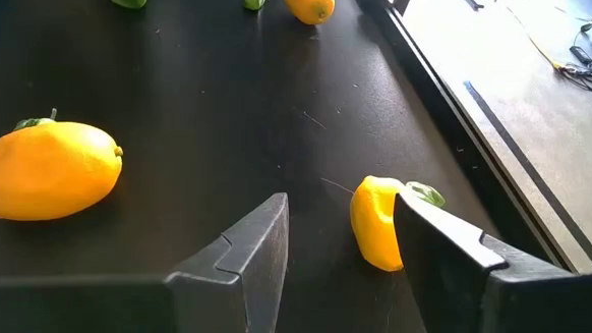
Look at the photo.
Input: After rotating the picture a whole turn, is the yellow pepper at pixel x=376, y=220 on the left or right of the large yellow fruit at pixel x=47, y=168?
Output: Right.
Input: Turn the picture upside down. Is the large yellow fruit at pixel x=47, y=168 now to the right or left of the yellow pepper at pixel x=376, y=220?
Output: Right.
